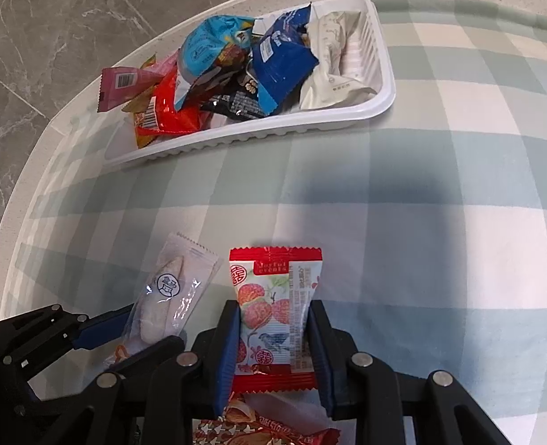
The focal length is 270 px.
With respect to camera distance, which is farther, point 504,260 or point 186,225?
point 186,225

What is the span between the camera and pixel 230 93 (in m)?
0.182

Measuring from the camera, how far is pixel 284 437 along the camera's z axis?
0.096 m

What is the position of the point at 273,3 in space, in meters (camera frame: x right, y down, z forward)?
(0.000, -0.251, 0.238)

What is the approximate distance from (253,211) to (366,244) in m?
0.073

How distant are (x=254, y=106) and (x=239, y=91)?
1.6 cm

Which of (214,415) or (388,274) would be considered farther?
(388,274)

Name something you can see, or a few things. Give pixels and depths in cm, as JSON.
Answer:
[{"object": "red-and-white lychee packet", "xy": [272, 309], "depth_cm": 11.3}, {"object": "checked cloth", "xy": [472, 242], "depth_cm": 11.0}]

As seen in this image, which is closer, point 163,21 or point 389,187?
point 389,187

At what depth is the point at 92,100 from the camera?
41.6 cm

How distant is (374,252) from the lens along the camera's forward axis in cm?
13.0

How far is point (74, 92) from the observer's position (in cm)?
41.3

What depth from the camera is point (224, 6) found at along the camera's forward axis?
250 millimetres

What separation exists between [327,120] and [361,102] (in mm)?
29

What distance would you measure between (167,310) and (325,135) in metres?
0.151

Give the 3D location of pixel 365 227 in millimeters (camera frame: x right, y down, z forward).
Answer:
(48, 2, 138)

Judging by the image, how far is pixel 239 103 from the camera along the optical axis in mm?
184

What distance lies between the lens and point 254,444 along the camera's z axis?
96 millimetres
